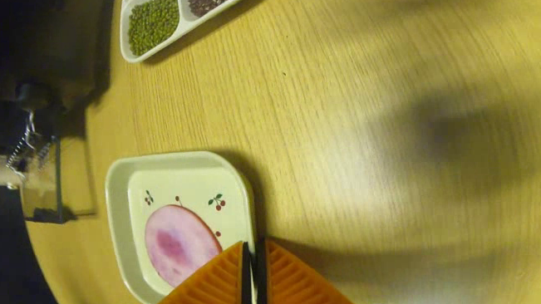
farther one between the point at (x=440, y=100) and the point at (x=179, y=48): The point at (x=179, y=48).
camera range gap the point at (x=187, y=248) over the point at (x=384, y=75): 5.3 centimetres.
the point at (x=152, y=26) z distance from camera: 18.0 centimetres.
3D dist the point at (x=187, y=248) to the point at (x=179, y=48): 16.8 centimetres.
